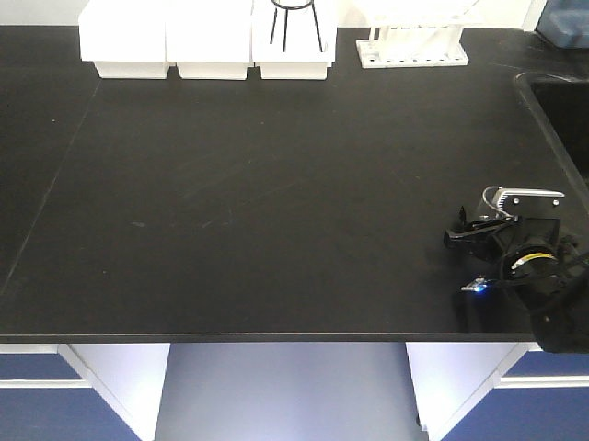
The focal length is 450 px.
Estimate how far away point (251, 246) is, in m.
0.640
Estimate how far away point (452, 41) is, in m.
0.915
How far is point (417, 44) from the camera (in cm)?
92.7
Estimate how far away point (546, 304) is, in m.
0.432
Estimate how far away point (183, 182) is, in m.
0.717
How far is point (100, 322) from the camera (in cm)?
56.8
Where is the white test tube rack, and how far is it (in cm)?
(412, 33), 92.1 cm
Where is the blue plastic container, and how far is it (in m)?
(565, 23), 0.954 m
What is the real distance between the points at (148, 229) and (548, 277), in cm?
51.5
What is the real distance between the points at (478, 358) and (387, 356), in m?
0.532
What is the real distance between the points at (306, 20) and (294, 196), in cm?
51.8
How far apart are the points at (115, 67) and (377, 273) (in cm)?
65.0
